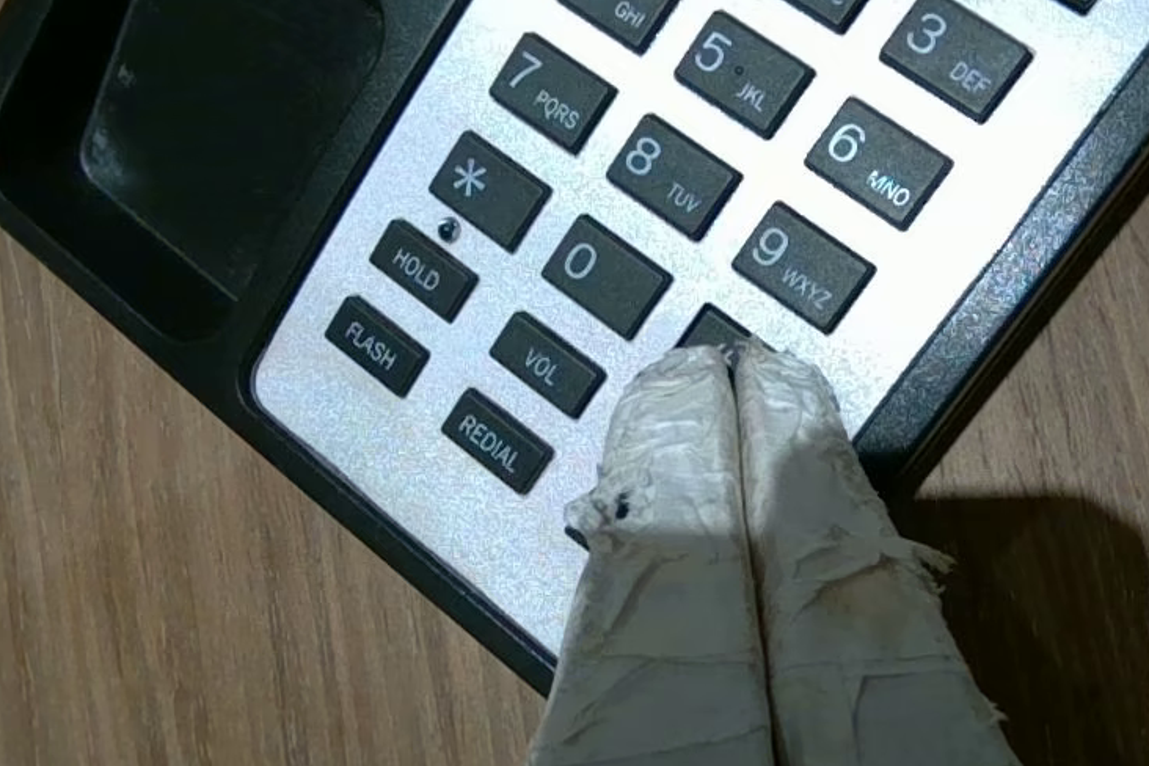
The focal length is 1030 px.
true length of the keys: 1.4 cm
